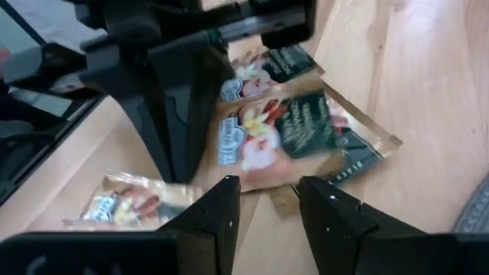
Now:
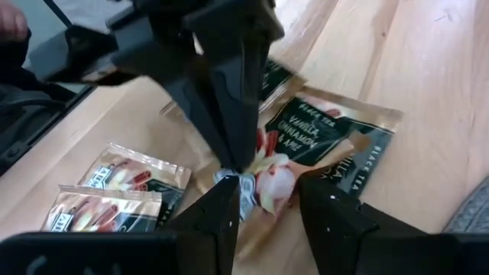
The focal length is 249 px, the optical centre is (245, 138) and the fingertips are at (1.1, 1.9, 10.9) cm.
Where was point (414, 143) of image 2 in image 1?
[427, 154]
